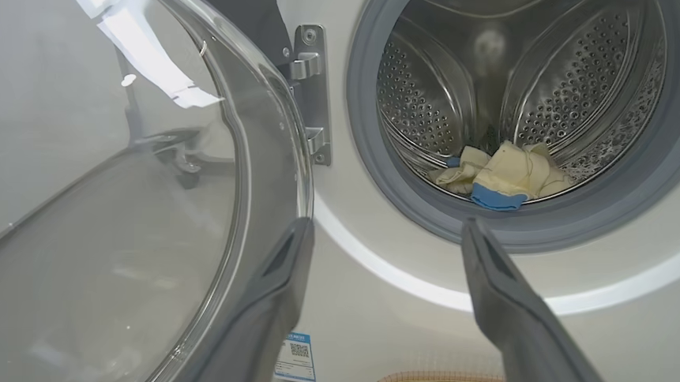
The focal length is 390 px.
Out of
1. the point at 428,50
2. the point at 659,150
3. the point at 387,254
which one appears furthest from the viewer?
the point at 428,50

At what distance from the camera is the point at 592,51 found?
0.579 meters

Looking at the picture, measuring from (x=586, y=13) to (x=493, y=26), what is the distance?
0.477ft

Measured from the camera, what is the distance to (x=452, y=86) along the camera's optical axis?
694mm

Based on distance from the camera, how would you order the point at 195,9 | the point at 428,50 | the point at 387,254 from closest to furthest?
the point at 195,9 < the point at 387,254 < the point at 428,50

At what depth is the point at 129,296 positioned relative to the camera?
0.245 m

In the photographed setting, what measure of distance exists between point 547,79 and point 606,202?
0.350 m

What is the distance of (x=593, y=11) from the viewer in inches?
21.53

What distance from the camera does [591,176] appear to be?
0.409 metres

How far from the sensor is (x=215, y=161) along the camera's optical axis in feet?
0.868

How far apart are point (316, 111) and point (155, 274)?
198mm

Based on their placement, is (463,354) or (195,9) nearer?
(195,9)

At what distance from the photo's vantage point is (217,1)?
0.241 meters

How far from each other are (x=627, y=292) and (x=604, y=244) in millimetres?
61

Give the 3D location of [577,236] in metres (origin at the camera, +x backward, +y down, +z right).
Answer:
(-0.381, 0.049, 0.249)

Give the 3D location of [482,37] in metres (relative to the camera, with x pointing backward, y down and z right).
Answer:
(-0.645, -0.271, 0.251)

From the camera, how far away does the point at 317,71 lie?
357mm

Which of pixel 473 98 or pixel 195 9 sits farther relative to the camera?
pixel 473 98

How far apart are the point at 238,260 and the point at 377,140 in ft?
0.569

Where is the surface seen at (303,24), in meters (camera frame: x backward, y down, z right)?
(-0.344, -0.150, -0.032)

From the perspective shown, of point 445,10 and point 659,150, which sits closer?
point 659,150

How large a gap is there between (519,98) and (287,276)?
698 millimetres

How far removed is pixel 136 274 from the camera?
24.5 cm
